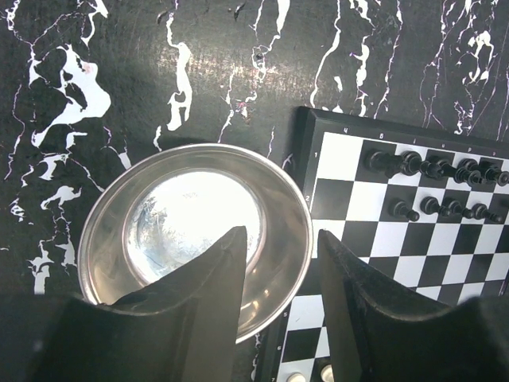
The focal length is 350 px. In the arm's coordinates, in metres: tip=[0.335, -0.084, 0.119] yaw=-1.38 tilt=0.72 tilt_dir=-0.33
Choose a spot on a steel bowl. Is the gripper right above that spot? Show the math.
Steel bowl: pixel (203, 189)
Where the gripper would land: (226, 185)
Error right in the image: about -0.015 m
Error up in the image: about -0.001 m
Image right, in the arm's axes = (cos(yaw), sin(yaw)) = (cos(-1.38), sin(-1.38)) = (0.190, -0.982)
Image up, in the arm's axes = (-sin(yaw), cos(yaw)) = (0.982, 0.190)
Move = error right * image right + error up * image up = -0.015 * (0.190, -0.982) + (-0.001) * (0.982, 0.190) = (-0.004, 0.015) m
Target = tip + move = (0.335, -0.084) + (-0.004, 0.015) = (0.331, -0.069) m
Distance to move = sqrt((-0.004)^2 + 0.015^2) = 0.016 m
Lined up (within 0.02 m)? 0.016 < 0.02, so yes
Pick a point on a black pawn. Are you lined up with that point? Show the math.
Black pawn: pixel (431, 207)
Where the gripper would land: (226, 185)
Error right in the image: about 0.170 m
Error up in the image: about -0.031 m
Image right, in the arm's axes = (cos(yaw), sin(yaw)) = (cos(-1.38), sin(-1.38)) = (0.190, -0.982)
Image up, in the arm's axes = (-sin(yaw), cos(yaw)) = (0.982, 0.190)
Move = error right * image right + error up * image up = 0.170 * (0.190, -0.982) + (-0.031) * (0.982, 0.190) = (0.002, -0.173) m
Target = tip + move = (0.335, -0.084) + (0.002, -0.173) = (0.337, -0.257) m
Distance to move = sqrt(0.002^2 + (-0.173)^2) = 0.173 m
Lined up (within 0.02 m)? 0.173 >= 0.02, so no
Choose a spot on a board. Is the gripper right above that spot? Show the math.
Board: pixel (447, 256)
Where the gripper would land: (226, 185)
Error right in the image: about 0.205 m
Error up in the image: about -0.087 m
Image right, in the arm's axes = (cos(yaw), sin(yaw)) = (cos(-1.38), sin(-1.38)) = (0.190, -0.982)
Image up, in the arm's axes = (-sin(yaw), cos(yaw)) = (0.982, 0.190)
Move = error right * image right + error up * image up = 0.205 * (0.190, -0.982) + (-0.087) * (0.982, 0.190) = (-0.046, -0.218) m
Target = tip + move = (0.335, -0.084) + (-0.046, -0.218) = (0.289, -0.302) m
Distance to move = sqrt((-0.046)^2 + (-0.218)^2) = 0.223 m
Lined up (within 0.02 m)? 0.223 >= 0.02, so no
